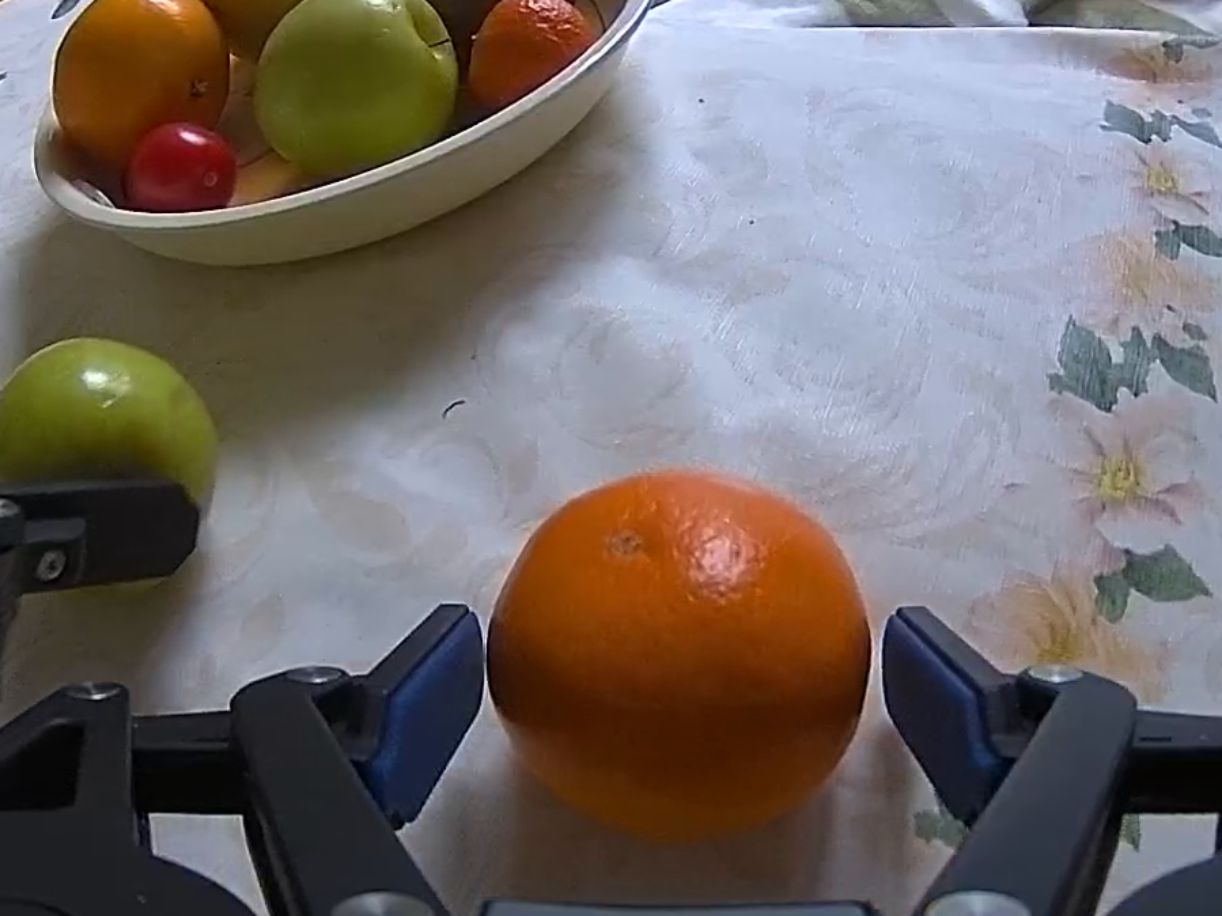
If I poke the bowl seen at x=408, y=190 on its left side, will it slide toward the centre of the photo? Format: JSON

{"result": "yes"}

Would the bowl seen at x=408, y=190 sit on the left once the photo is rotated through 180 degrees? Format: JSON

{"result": "no"}

